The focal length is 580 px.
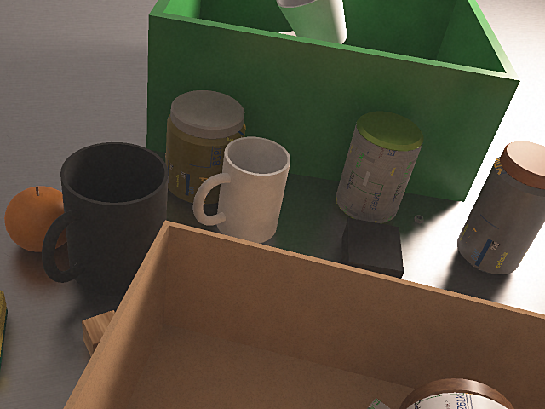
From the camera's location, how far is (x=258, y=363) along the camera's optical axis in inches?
19.59

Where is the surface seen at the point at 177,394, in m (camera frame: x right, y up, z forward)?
(-0.075, -0.151, 0.464)

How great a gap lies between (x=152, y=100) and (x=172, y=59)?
5.9 cm

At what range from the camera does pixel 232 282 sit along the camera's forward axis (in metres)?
0.465

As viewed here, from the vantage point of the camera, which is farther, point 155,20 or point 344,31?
point 344,31

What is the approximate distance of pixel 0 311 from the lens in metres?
0.472

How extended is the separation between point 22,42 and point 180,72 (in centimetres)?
36.8

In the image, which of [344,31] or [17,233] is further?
[344,31]

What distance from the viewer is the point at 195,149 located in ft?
1.960

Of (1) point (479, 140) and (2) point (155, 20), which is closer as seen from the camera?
(2) point (155, 20)

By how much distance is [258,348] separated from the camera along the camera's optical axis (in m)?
0.510

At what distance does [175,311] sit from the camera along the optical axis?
50.1cm

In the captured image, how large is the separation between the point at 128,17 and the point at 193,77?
1.389 feet

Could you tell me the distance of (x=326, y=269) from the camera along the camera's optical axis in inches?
17.21

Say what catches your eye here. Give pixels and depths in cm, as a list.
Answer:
- mug (246, 190): 56.8 cm
- jar (200, 141): 59.4 cm
- can (378, 166): 61.4 cm
- box (372, 247): 59.1 cm

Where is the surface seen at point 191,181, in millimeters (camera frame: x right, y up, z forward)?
(-87, 24, 624)

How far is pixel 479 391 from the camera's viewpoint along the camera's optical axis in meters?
0.377

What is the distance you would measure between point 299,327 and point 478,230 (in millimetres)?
245
